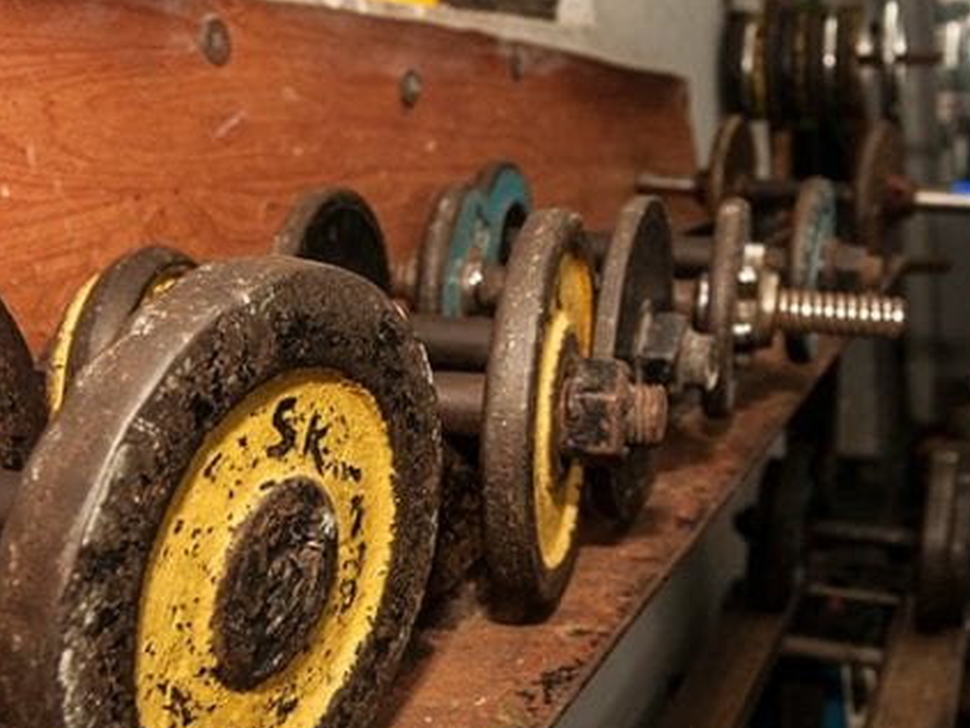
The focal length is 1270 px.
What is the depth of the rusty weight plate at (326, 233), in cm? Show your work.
Opposite edges: (276, 236), (392, 277)
True size ≈ 9.8 cm
Size in the image = √((392 − 276)² + (277 − 236)²) = 123 px
Distance = focal length × true size / size in the image = 1270 × 9.8 / 123 = 101.2 cm
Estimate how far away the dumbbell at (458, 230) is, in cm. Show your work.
Opposite edges: (505, 161), (434, 315)
True size ≈ 15.0 cm
Size in the image = √((505 − 434)² + (315 − 161)²) = 170 px
Distance = focal length × true size / size in the image = 1270 × 15.0 / 170 = 112.1 cm
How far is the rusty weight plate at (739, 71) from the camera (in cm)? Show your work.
Opposite edges: (739, 10), (739, 114)
True size ≈ 20.8 cm
Size in the image = 114 − 10 = 104 px
Distance = focal length × true size / size in the image = 1270 × 20.8 / 104 = 254.0 cm
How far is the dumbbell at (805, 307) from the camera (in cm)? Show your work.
Opposite edges: (712, 343), (905, 301)
True size ≈ 18.0 cm
Size in the image = √((905 − 712)² + (343 − 301)²) = 198 px
Distance = focal length × true size / size in the image = 1270 × 18.0 / 198 = 115.5 cm
